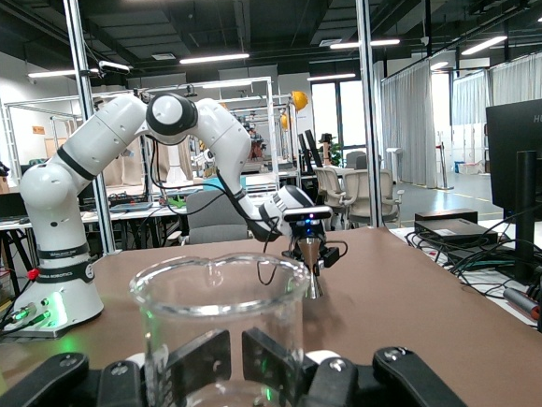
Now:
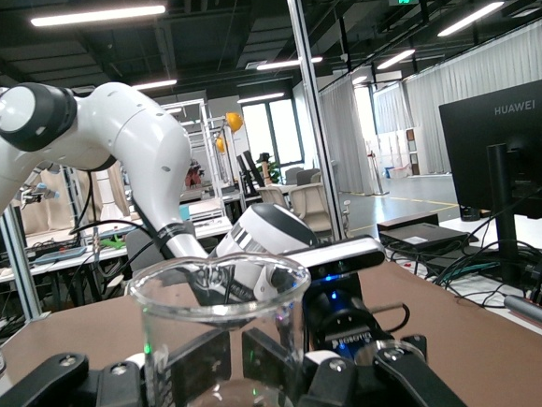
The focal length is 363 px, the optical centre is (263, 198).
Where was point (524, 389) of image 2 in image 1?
[484, 355]
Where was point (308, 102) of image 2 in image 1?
[363, 91]
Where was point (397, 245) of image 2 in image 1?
[427, 235]
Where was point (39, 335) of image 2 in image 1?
[113, 265]
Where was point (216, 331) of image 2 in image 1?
moved
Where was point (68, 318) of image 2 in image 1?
[135, 256]
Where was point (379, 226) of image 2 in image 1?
[416, 216]
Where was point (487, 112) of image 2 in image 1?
[527, 118]
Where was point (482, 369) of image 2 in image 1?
[457, 338]
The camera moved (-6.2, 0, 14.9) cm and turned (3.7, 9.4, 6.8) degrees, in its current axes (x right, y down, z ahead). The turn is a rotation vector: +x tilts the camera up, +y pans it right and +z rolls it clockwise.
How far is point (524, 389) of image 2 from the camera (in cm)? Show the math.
Same point in image 1: (484, 355)
Lens distortion: small
With the camera's turn undone = (484, 355) rotated by (-3.7, -9.4, -6.8) degrees = (431, 346)
Shift in x = 431 − 524 = -93 px
Pixels from centre = 431 − 263 = 168 px
Depth = (focal length × move right − pixels from centre × move ahead) ÷ shift = (363 × (-6.2) − 168 × 14.9) ÷ (-93) = (-2250.6 − 2503.2) ÷ (-93) = -4753.8 ÷ (-93) = 51.1 cm
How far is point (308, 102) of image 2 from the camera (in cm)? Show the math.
Same point in image 1: (363, 91)
Lens distortion: small
With the camera's turn undone = (363, 91) rotated by (-3.7, -9.4, -6.8) degrees = (289, 112)
Shift in x = 289 − 308 = -19 px
Pixels from centre = 289 − 263 = 26 px
Depth = (focal length × move right − pixels from centre × move ahead) ÷ shift = (363 × (-6.2) − 26 × 14.9) ÷ (-19) = (-2250.6 − 387.4) ÷ (-19) = -2638 ÷ (-19) = 138.8 cm
